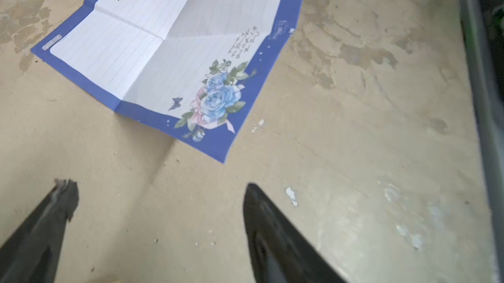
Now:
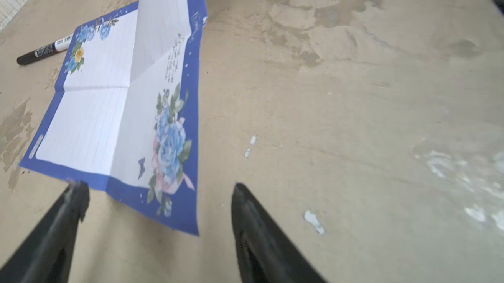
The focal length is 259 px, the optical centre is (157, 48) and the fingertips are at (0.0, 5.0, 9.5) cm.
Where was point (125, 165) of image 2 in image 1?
[153, 97]
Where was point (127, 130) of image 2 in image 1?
[161, 73]
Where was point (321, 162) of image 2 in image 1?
[310, 159]
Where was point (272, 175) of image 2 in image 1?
[269, 153]
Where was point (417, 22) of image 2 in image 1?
[415, 91]
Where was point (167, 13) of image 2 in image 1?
[248, 5]
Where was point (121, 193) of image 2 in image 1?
[142, 115]
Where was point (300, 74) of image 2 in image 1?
[313, 89]
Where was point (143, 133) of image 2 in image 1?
[186, 81]
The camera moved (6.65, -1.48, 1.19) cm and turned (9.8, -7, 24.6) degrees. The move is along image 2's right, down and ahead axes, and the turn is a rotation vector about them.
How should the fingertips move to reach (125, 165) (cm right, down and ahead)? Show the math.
Same point in image 1: (153, 97)
Lens distortion: small
Corrected for the turn = (153, 97) rotated by (-9.8, 7, -24.6) degrees = (216, 134)
Parallax in x = 216 - 125 = 91 px
Pixels from centre = 216 - 157 = 59 px
Depth = (focal length * move right - pixels from centre * move ahead) / parallax = (259 * 6.65 - 59 * 1.19) / 91 = (1722.35 - 70.21) / 91 = 1652.14 / 91 = 18.2 cm
Right of the camera ≈ -2.2 cm
Down from the camera ≈ 7.7 cm
From the fingertips = (right, down, depth) - fingertips = (-2.2, 7.7, 18.2) - (0.0, 5.0, 9.5) = (-2.2, 2.7, 8.7) cm
Would closing now pinch that exact spot? no
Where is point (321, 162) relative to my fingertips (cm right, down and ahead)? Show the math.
Same point in image 1: (310, 159)
Lens distortion: small
Corrected for the turn = (310, 159) rotated by (-9.8, 7, -24.6) degrees = (419, 131)
Parallax in x = 419 - 321 = 98 px
Pixels from centre = 419 - 157 = 262 px
Depth = (focal length * move right - pixels from centre * move ahead) / parallax = (259 * 6.65 - 262 * 1.19) / 98 = (1722.35 - 311.78) / 98 = 1410.57 / 98 = 14.4 cm
Right of the camera ≈ 9.2 cm
Down from the camera ≈ 6.0 cm
From the fingertips = (right, down, depth) - fingertips = (9.2, 6.0, 14.4) - (0.0, 5.0, 9.5) = (9.2, 1.0, 4.9) cm
Would closing now pinch that exact spot? no
